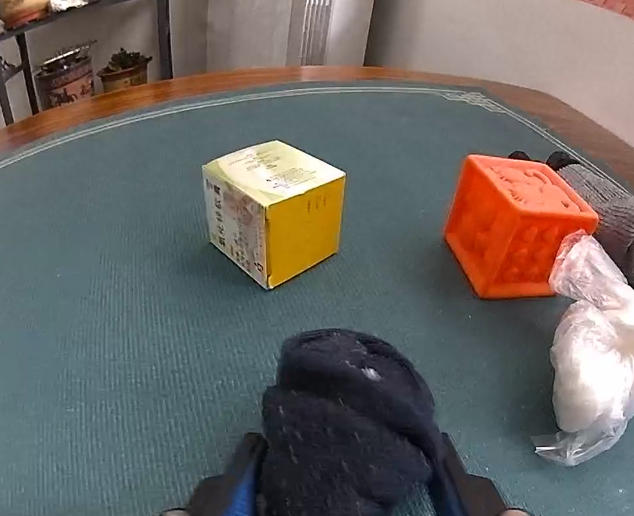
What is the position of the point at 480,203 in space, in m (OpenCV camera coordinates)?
(0.075, -0.027, 0.176)

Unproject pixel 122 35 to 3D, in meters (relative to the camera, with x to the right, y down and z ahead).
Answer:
(-0.707, -0.849, 1.196)

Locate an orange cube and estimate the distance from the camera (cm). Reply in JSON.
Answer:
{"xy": [518, 227], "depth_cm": 15.5}

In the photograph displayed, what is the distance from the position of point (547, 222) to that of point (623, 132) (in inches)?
23.29

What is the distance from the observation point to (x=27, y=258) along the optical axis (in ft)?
0.64

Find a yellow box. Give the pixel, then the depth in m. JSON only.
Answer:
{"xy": [275, 214], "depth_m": 0.156}

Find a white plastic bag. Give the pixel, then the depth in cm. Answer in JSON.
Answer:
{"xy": [600, 362], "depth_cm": 11.3}

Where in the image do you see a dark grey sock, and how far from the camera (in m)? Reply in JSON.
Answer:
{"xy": [626, 224], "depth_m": 0.175}

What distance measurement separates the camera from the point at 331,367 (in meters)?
0.10

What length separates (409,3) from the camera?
1077mm

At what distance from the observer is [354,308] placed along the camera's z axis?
0.17 m

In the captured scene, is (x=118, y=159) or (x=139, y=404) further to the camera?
(x=118, y=159)

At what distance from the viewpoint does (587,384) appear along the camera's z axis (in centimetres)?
11.1

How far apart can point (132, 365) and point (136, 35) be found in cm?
150.7

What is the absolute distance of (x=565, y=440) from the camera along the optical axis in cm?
11.6

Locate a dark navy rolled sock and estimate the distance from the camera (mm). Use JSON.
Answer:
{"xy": [347, 434], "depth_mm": 86}

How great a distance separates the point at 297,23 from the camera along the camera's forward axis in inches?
38.99

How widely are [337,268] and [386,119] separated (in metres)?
0.23

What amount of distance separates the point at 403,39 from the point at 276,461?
1341 mm

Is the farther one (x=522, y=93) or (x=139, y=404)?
(x=522, y=93)

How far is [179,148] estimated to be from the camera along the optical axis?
0.30 metres
